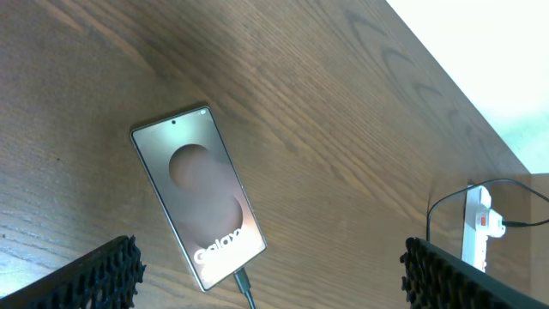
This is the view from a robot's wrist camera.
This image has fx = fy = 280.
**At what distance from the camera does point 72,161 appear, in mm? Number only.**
218

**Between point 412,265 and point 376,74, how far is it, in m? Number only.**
0.42

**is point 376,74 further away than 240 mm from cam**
yes

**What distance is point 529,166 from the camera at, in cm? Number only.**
89

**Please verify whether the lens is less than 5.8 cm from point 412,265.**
no

